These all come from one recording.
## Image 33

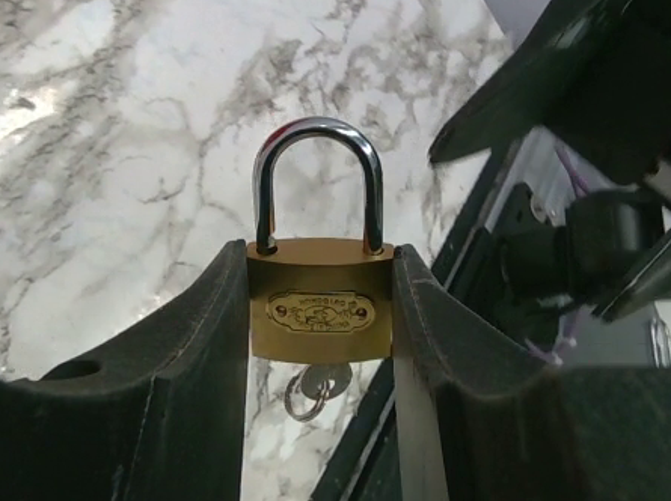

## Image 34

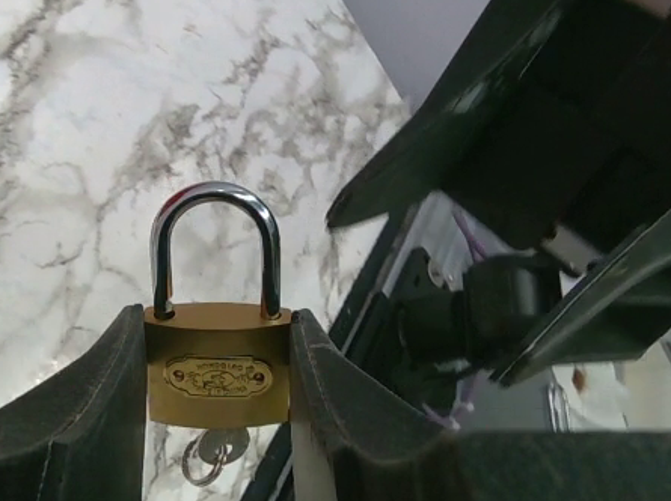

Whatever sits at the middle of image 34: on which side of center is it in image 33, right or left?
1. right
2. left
1.
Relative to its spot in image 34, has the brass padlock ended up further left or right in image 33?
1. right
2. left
1.
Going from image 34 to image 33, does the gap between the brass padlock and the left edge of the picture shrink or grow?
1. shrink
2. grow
2.
